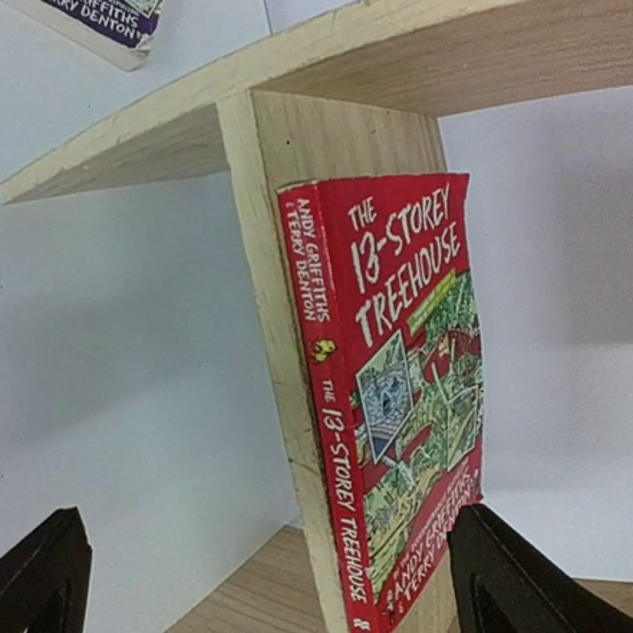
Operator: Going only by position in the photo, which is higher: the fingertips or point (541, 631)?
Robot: The fingertips.
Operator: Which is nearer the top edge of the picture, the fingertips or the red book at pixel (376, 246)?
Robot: The red book at pixel (376, 246).
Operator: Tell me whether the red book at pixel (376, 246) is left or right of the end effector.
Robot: Right.
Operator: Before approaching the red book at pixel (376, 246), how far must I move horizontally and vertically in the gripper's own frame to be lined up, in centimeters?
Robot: 4.0 centimeters right; 2.4 centimeters up.
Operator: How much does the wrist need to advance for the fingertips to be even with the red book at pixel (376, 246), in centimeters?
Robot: Around 10.5 centimeters.
